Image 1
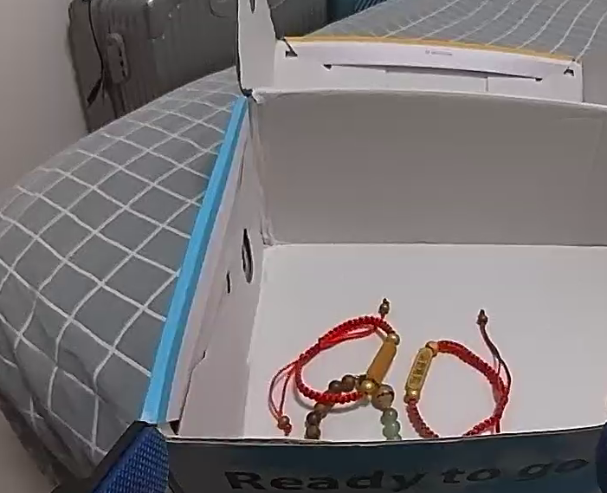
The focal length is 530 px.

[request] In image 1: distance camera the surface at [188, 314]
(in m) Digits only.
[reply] 0.189
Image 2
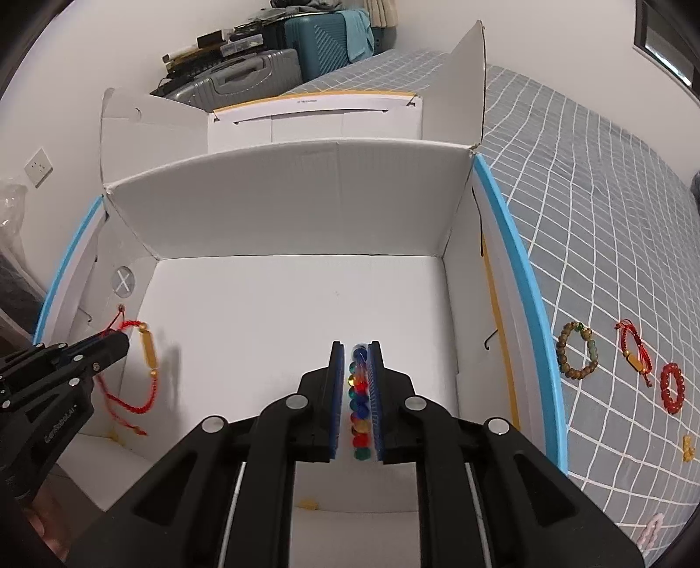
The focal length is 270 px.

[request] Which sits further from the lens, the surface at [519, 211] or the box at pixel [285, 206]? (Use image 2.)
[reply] surface at [519, 211]
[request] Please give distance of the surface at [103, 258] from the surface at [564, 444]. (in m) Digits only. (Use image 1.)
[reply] 0.352
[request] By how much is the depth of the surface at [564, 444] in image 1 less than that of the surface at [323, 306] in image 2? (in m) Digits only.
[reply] 0.085
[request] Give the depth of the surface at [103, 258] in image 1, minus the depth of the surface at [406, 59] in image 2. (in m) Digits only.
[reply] -0.327
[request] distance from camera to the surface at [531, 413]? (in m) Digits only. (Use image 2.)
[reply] 0.087
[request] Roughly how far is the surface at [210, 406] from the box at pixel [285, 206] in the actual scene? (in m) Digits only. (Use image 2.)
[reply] 0.178
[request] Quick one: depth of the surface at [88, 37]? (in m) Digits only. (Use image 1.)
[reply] 0.808
